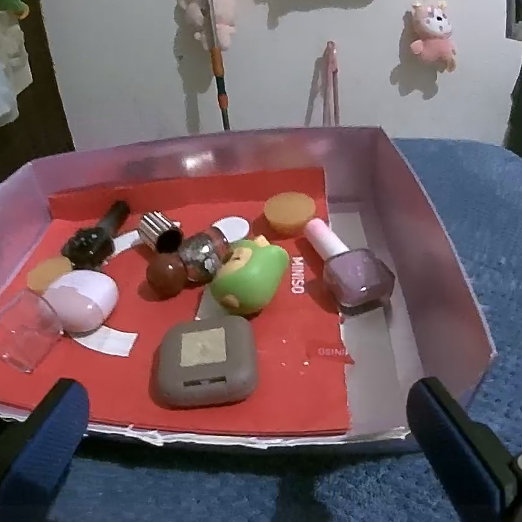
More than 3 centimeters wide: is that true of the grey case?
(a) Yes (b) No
a
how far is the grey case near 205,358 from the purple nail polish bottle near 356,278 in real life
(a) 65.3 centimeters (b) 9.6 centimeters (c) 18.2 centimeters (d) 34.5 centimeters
b
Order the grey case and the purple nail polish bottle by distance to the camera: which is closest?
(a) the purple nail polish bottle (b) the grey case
b
